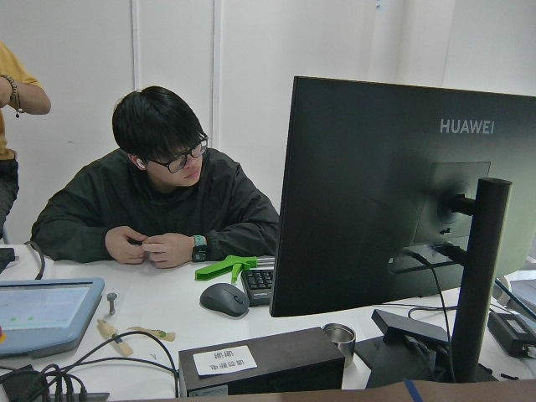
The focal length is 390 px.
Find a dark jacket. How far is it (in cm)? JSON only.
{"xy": [109, 194], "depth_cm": 106.3}
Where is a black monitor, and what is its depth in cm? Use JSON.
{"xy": [382, 155], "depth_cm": 49.6}
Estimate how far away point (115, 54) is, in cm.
205.6
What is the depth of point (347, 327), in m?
0.657
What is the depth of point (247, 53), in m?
2.143
